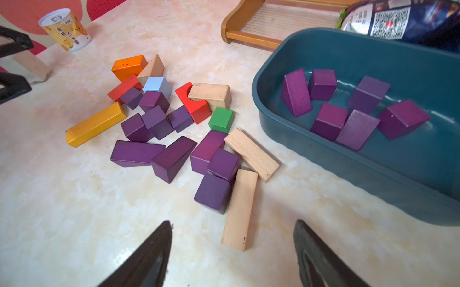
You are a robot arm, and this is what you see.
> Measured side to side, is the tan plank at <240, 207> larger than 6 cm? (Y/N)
N
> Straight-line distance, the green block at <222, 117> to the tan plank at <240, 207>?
11.9 cm
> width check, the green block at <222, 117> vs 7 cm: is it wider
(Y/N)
N
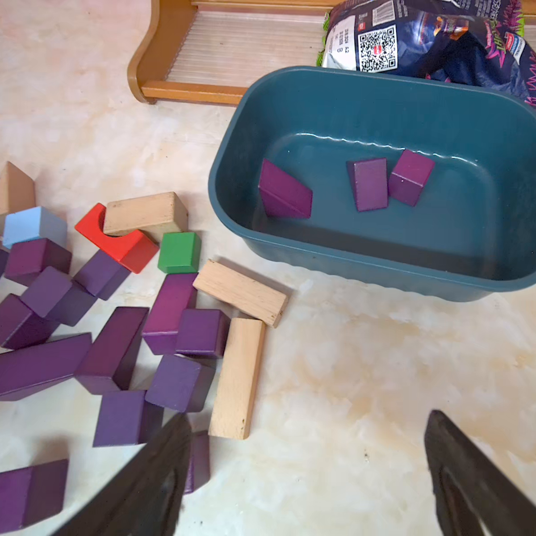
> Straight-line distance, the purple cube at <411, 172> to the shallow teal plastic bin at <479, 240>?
8.2 cm
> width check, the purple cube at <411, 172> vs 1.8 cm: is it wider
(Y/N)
Y
